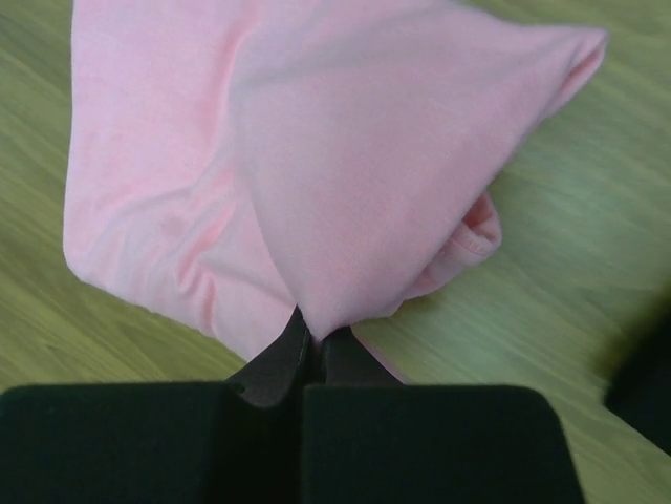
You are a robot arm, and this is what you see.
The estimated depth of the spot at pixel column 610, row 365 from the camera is twenty-one centimetres.
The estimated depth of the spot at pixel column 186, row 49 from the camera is twenty-one centimetres.
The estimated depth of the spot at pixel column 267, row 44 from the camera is twenty centimetres.
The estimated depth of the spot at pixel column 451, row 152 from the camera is fourteen centimetres.
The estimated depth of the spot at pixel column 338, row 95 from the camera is sixteen centimetres.
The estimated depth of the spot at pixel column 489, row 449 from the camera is three centimetres.
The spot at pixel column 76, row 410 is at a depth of three centimetres.
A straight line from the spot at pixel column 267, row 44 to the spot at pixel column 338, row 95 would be six centimetres long.
